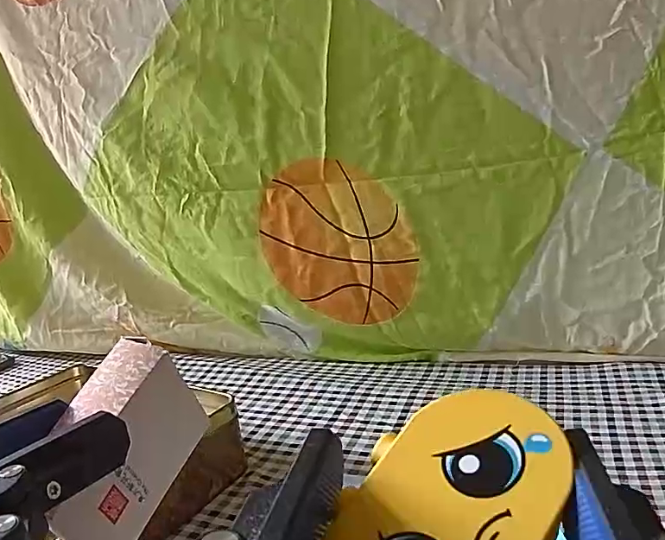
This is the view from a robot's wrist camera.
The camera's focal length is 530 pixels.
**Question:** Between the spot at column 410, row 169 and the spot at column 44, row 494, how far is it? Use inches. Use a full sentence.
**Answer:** The actual distance between the spot at column 44, row 494 and the spot at column 410, row 169 is close to 16.2 inches.

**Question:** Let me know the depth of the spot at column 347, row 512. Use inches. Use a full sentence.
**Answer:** The range from the camera to the spot at column 347, row 512 is 3.9 inches.

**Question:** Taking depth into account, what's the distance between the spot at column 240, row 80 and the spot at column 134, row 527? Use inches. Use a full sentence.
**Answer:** From the spot at column 240, row 80 to the spot at column 134, row 527 it is 17.0 inches.

